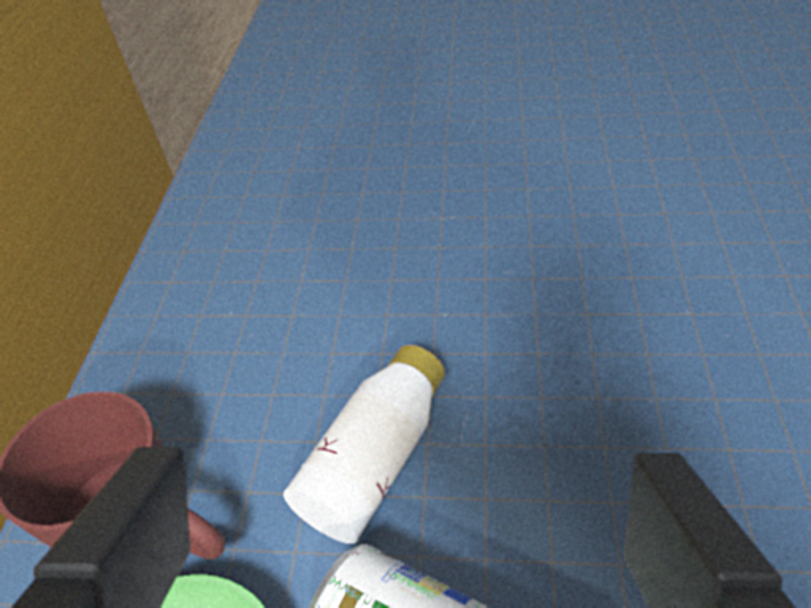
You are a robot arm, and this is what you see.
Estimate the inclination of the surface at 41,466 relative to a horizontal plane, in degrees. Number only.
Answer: 86
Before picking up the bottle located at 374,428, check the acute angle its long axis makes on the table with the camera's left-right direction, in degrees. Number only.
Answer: 61
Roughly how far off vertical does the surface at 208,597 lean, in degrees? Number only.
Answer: 29
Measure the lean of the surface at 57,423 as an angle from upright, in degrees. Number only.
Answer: 4
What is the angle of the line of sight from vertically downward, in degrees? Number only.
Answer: 43
